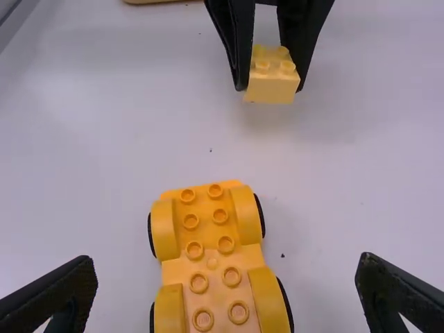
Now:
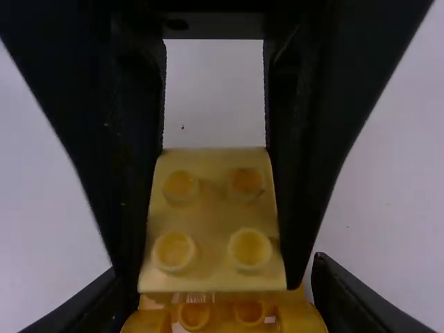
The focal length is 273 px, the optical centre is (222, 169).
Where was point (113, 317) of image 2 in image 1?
on the gripper
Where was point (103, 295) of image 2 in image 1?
on the gripper
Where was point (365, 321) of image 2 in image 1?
on the gripper
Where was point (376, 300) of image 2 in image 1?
on the gripper
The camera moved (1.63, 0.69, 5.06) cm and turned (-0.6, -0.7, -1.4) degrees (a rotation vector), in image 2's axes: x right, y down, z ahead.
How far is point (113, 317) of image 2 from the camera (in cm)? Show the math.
Same point in image 1: it moves with the camera, so can't triangulate
Estimated depth ~ 7.4 cm
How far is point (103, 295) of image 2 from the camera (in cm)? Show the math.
Same point in image 1: it moves with the camera, so can't triangulate
Estimated depth ~ 6.7 cm
